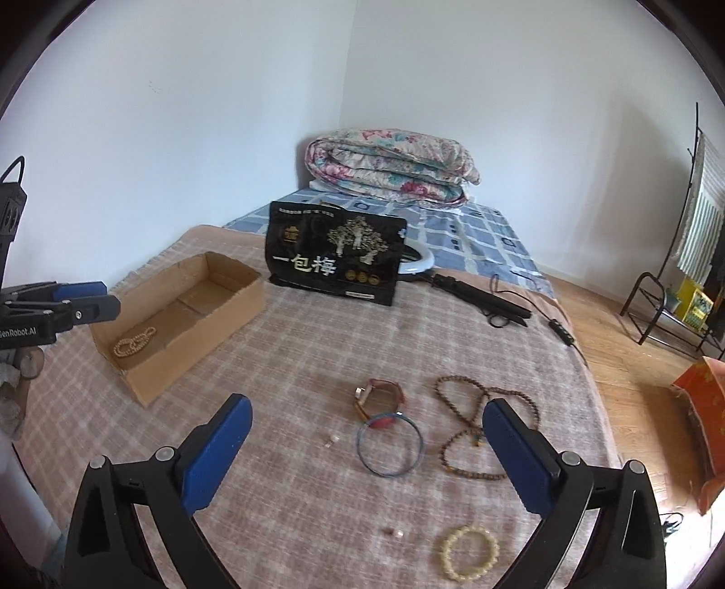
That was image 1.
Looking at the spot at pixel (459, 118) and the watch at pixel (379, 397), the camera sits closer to the watch at pixel (379, 397).
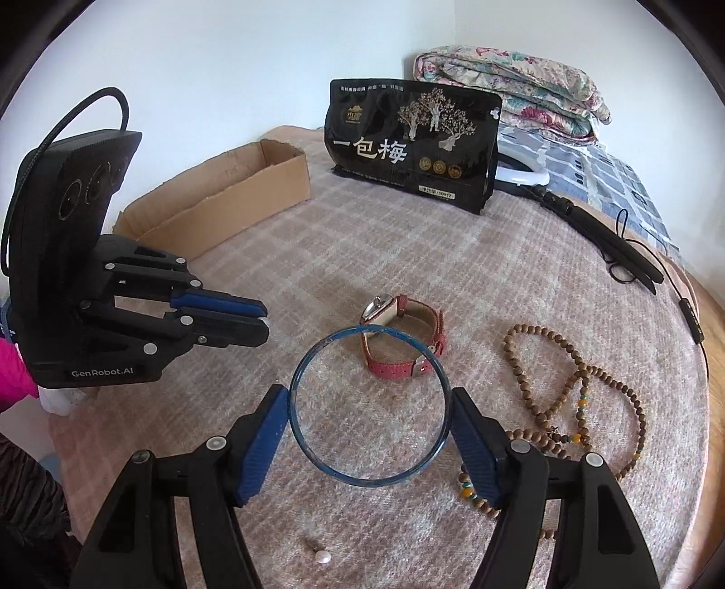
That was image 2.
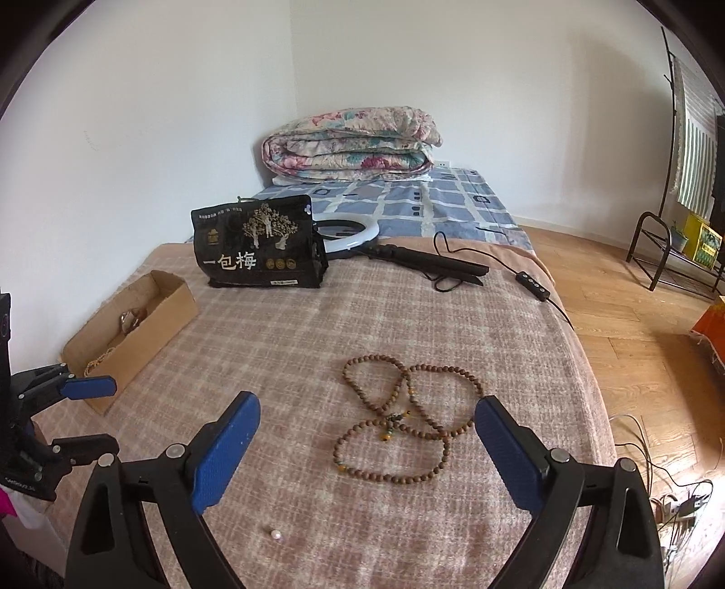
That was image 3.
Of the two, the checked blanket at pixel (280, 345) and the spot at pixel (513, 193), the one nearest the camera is the checked blanket at pixel (280, 345).
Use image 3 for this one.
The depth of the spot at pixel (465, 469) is 8.2 inches.
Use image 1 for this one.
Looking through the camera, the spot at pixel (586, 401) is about 12.6 inches away.
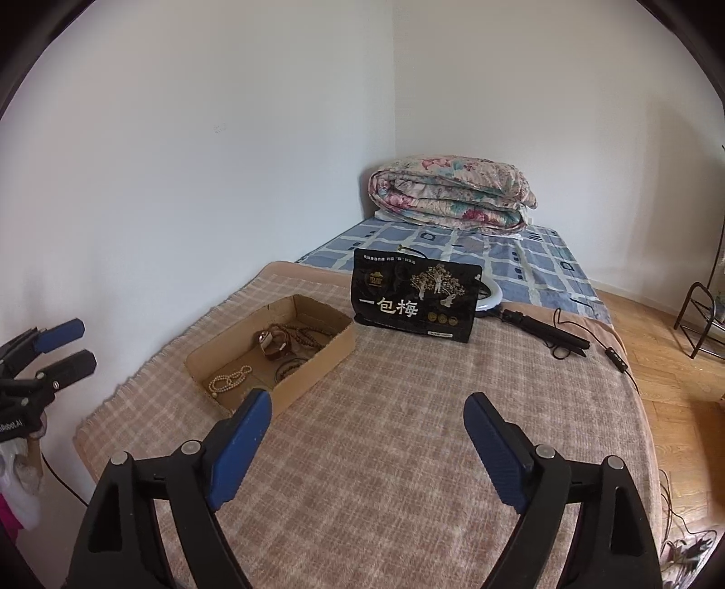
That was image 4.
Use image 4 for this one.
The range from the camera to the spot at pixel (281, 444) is 13.1 inches.
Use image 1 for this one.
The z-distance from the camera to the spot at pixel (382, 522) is 8.0 inches.
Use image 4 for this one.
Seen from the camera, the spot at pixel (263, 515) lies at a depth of 9.7 inches.
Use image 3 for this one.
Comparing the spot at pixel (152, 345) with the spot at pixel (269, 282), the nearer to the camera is the spot at pixel (152, 345).
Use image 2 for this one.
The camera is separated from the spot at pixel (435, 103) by 9.4 inches.
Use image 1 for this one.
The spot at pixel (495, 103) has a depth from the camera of 42.5 inches.
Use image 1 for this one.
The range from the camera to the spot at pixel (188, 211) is 23.8 inches.
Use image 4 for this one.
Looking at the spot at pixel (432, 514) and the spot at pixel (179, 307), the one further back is the spot at pixel (179, 307).
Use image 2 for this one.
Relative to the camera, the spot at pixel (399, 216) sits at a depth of 11.5 inches.
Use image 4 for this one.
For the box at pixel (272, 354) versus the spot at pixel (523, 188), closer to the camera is the box at pixel (272, 354).
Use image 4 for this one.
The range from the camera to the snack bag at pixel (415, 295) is 19.6 inches.
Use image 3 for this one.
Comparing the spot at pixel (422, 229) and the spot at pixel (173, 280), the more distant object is the spot at pixel (422, 229).
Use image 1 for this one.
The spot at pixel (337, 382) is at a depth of 13.1 inches.
